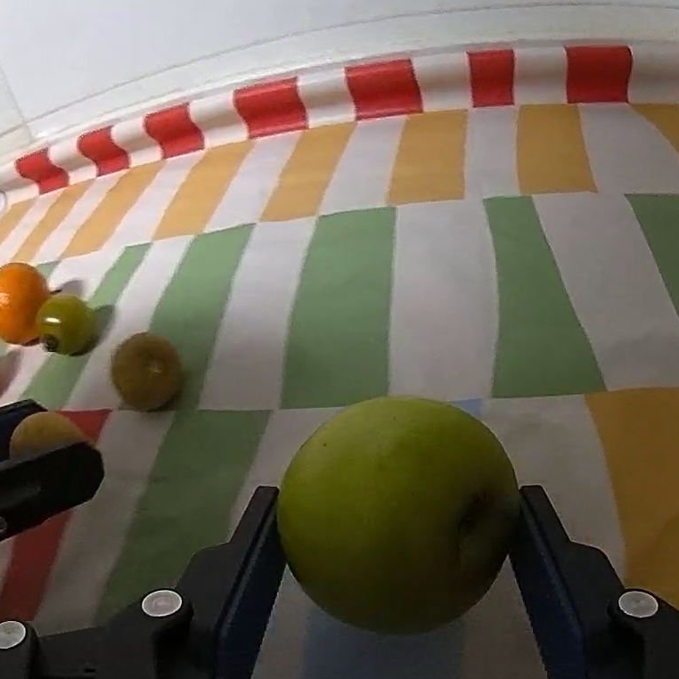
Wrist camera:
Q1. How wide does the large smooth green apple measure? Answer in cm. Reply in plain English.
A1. Roughly 4.5 centimetres.

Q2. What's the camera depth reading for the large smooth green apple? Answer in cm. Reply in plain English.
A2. 8.8 centimetres, roughly.

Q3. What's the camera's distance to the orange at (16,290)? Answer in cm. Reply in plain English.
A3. It's roughly 21.7 centimetres from the lens.

